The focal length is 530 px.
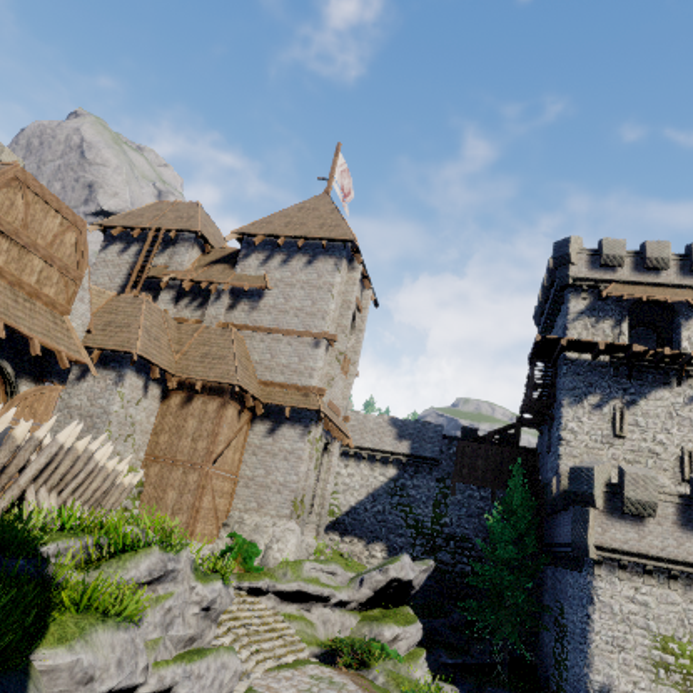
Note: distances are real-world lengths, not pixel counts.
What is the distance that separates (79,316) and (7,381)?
323 cm

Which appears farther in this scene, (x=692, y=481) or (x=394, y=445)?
(x=394, y=445)

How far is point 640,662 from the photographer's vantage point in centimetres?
2203

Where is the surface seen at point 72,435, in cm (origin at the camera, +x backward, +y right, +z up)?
(-1084, -552, -178)

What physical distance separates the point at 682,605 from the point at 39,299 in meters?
27.3

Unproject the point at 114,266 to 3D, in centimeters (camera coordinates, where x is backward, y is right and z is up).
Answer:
(-3075, -1328, 462)

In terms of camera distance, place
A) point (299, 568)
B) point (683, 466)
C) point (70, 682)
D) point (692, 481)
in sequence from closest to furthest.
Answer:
point (70, 682) < point (299, 568) < point (692, 481) < point (683, 466)

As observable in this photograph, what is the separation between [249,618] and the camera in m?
19.1

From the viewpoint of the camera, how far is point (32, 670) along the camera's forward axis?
6765mm

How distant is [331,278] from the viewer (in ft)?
90.6

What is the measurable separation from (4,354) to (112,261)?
16.2m

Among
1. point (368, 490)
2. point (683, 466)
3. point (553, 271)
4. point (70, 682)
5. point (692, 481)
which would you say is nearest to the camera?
point (70, 682)

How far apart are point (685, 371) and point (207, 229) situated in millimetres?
29105

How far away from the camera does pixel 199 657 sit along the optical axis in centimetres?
1076

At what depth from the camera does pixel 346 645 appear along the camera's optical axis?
64.9 feet

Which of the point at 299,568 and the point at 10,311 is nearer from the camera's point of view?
the point at 10,311

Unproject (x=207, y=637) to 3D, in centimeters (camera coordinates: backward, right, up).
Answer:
(-1359, -351, -736)

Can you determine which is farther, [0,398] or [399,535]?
[399,535]

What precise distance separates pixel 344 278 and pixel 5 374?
16728 mm

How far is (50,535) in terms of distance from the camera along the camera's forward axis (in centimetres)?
964

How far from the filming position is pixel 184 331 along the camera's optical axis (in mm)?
26076

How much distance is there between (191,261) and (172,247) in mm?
1426

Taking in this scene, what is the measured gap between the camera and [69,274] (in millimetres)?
17653
